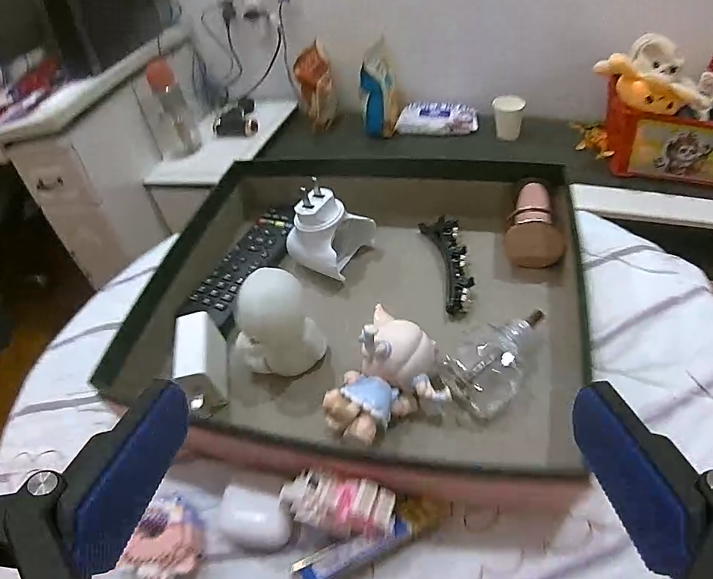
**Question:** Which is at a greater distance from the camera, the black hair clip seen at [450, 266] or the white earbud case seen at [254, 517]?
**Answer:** The black hair clip.

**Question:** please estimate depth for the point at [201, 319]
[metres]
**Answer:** 0.286 m.

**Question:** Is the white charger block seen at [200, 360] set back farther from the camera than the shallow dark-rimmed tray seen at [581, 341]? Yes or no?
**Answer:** Yes.

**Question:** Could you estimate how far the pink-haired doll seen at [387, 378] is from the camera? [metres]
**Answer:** 0.252 m.

